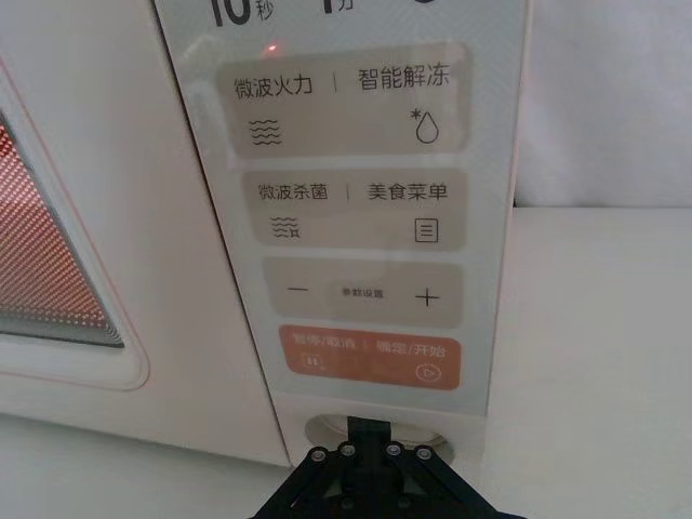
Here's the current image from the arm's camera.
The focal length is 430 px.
Input: how long the orange-red key is?
Output: 58 millimetres
Input: How far does the orange-red key lie from the point of view of this shot?
Output: 137 millimetres
Input: In the actual world, the button at (373, 442) is how far from the control panel at (357, 216)?
Output: 81 millimetres
Input: Please report the distance between the lens and the control panel.
Output: 110 millimetres
